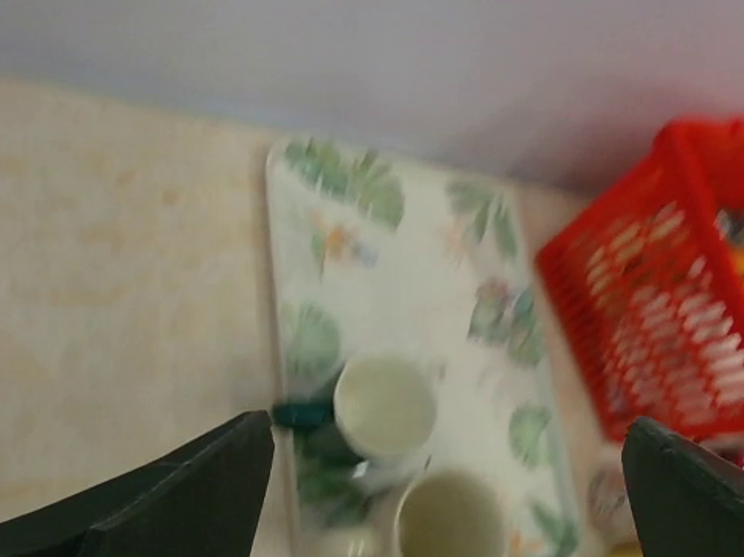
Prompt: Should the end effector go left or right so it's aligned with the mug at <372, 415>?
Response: Left, as far as I can tell.

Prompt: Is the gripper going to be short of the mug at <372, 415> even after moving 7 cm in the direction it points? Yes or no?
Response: yes

